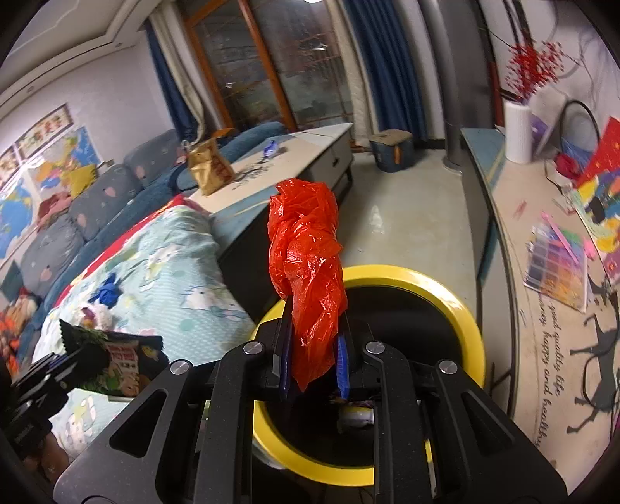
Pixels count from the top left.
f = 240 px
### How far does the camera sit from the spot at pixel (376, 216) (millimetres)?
That's 1254 mm.

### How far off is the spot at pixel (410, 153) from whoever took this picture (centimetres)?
I'd estimate 150.8 cm.

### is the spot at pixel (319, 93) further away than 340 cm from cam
no

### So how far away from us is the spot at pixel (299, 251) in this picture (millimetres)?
111 mm.

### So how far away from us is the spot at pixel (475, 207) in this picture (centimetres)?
About 66.4 cm from the camera.

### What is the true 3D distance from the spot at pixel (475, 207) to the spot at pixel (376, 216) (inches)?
It comes to 24.6 in.

